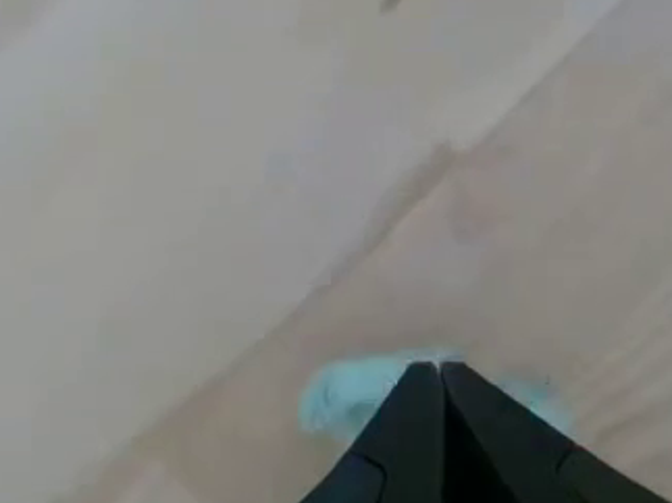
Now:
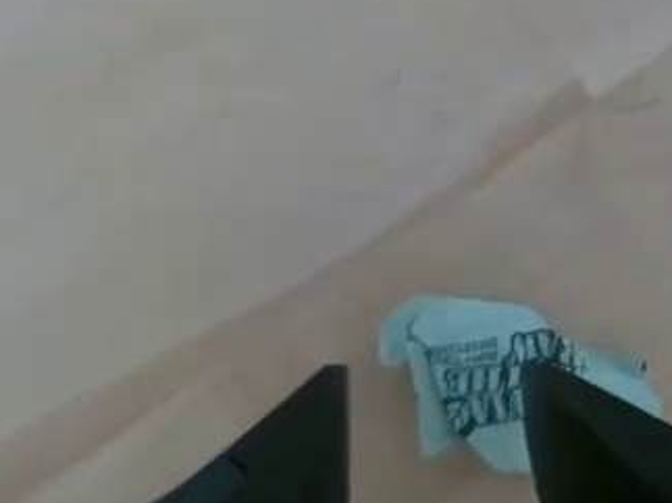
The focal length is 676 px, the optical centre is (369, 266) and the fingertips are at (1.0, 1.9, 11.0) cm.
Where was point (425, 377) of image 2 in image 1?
[350, 434]
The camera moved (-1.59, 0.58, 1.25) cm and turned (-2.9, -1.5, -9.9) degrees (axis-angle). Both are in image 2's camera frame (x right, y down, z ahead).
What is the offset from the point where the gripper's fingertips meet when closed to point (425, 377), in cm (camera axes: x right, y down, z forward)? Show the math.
In image 1: (350, 434)
Lens distortion: small
With the camera's turn undone = (350, 434) rotated by (2.9, 1.5, 9.9) degrees = (342, 394)
Parallax in x = 342 - 425 = -83 px
Pixels from centre = 342 - 369 = -27 px
Depth = (focal length * move right - pixels from centre * move ahead) / parallax = (676 * (-1.59) - (-27) * 1.25) / (-83) = (-1074.84 - (-33.75)) / (-83) = -1041.09 / (-83) = 12.5 cm
Right of the camera = (x - centre x) * depth / focal length = (425 - 369) * 12.5 / 676 = 1.0 cm
Down from the camera = (y - centre y) * depth / focal length = (377 - 266) * 12.5 / 676 = 2.1 cm
Offset = (right, down, depth) - fingertips = (1.0, 2.1, 12.5) - (1.0, 1.9, 11.0) = (0.0, 0.2, 1.5) cm
Between the fingers? maybe
